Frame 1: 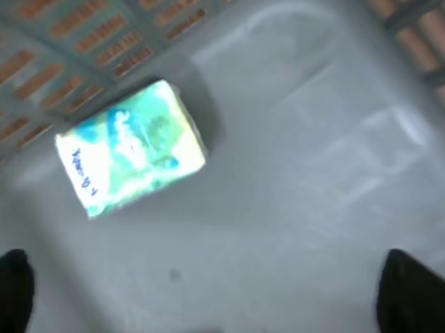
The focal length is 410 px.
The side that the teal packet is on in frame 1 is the left.
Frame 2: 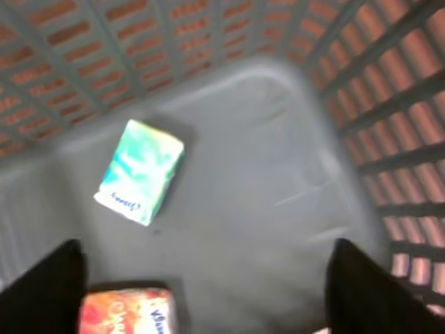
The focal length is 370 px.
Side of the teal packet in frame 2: left.
